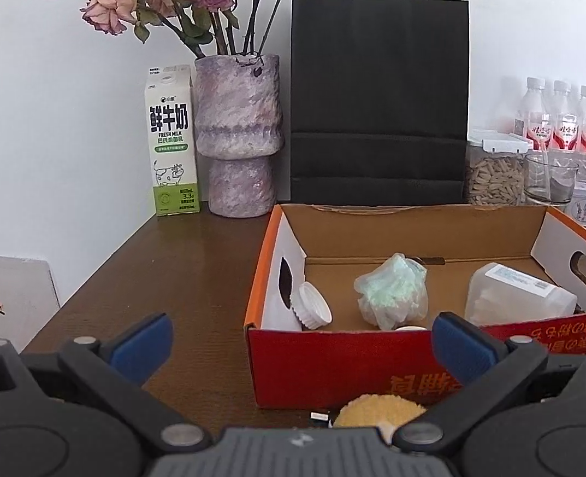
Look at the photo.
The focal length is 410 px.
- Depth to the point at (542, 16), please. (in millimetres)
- Approx. 548 millimetres
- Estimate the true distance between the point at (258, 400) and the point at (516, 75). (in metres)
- Approx. 0.664 metres
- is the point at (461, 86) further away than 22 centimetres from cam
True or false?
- True
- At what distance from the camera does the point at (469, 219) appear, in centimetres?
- Approx. 43.9 centimetres
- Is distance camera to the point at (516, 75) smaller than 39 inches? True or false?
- True
